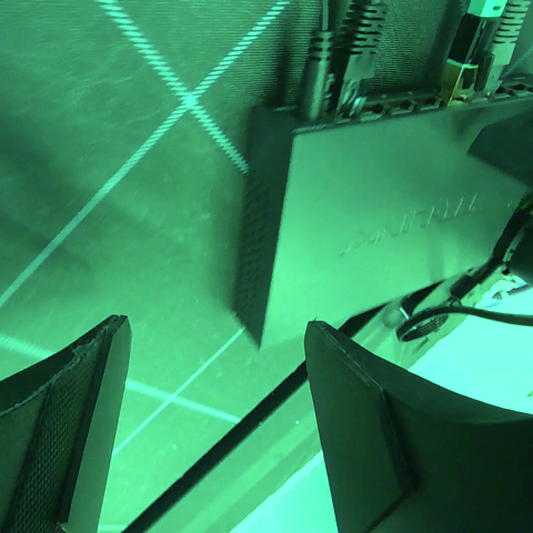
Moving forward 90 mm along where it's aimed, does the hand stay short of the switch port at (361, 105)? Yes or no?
no
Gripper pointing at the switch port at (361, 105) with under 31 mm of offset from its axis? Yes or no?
no
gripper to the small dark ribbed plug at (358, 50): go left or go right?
right
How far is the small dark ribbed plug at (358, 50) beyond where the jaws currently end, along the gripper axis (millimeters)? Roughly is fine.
58
